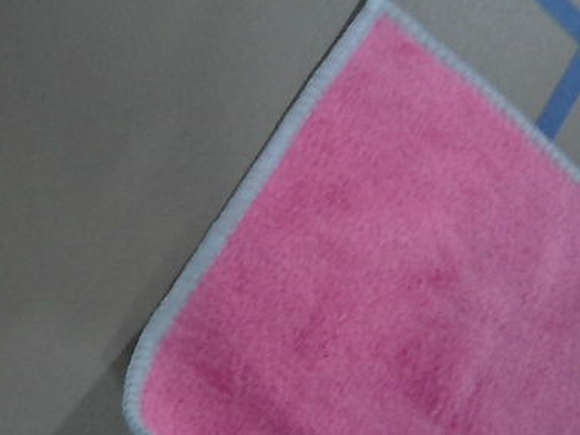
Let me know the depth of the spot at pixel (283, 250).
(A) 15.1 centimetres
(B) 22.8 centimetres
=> B
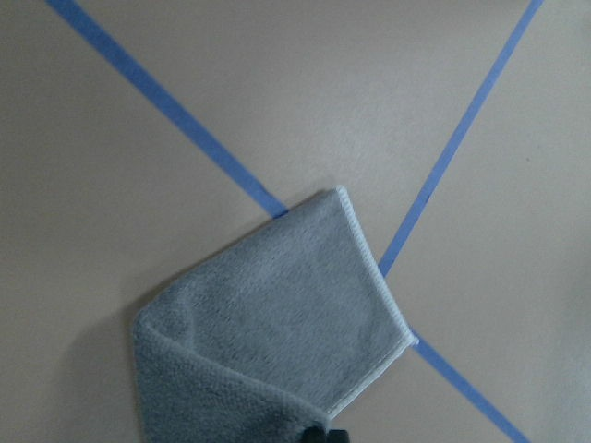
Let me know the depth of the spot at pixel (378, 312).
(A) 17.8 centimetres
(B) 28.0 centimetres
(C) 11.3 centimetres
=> B
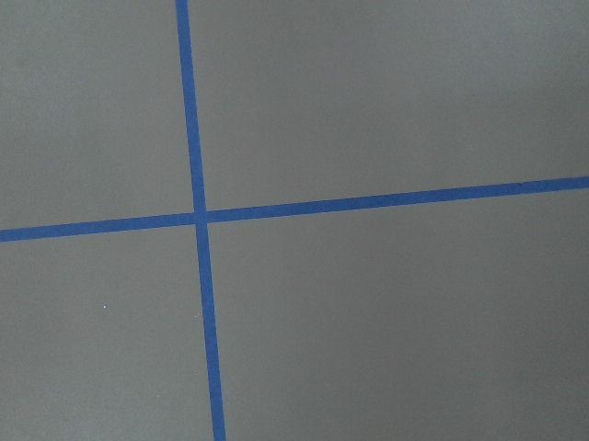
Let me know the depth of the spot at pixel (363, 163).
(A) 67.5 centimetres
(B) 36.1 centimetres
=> B
